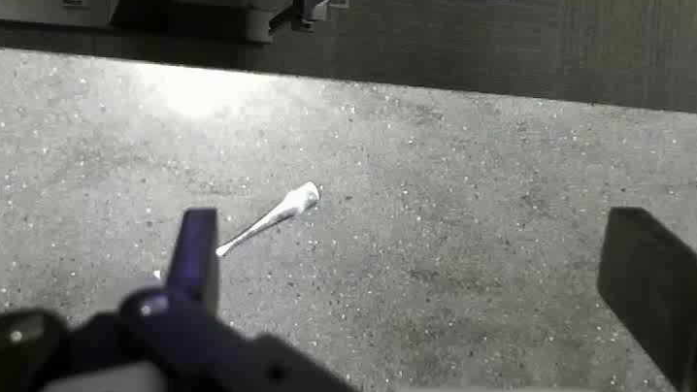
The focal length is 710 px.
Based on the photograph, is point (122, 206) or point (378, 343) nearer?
point (122, 206)

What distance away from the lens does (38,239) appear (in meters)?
0.52

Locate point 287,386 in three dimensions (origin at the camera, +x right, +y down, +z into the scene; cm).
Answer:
(-0.8, 2.4, 9.0)

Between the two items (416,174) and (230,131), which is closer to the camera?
(230,131)

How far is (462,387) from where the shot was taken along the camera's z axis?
2.187 ft

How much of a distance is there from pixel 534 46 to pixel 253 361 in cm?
169.8

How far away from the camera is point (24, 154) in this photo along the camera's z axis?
0.51m

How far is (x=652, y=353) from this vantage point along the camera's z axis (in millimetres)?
149

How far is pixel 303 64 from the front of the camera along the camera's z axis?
1.49 meters

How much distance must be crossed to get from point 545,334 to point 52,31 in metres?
1.08

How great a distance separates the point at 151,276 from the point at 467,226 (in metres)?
0.28

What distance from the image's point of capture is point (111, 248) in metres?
0.54

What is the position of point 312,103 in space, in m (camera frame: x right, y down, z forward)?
(-0.031, -0.078, 0.592)

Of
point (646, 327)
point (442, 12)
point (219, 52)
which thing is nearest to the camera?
point (646, 327)

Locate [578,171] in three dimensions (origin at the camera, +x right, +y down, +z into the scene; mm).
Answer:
(213, -24, 693)

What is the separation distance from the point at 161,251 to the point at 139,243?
19mm

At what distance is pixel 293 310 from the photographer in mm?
597

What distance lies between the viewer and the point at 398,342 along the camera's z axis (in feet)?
2.09

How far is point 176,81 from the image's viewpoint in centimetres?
55.0

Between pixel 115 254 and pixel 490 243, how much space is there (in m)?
0.33

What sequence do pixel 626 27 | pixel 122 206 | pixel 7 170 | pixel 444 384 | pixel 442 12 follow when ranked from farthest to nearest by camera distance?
pixel 626 27
pixel 442 12
pixel 444 384
pixel 122 206
pixel 7 170

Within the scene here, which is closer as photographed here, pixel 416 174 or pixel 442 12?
pixel 416 174

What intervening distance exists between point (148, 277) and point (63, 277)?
6.3cm
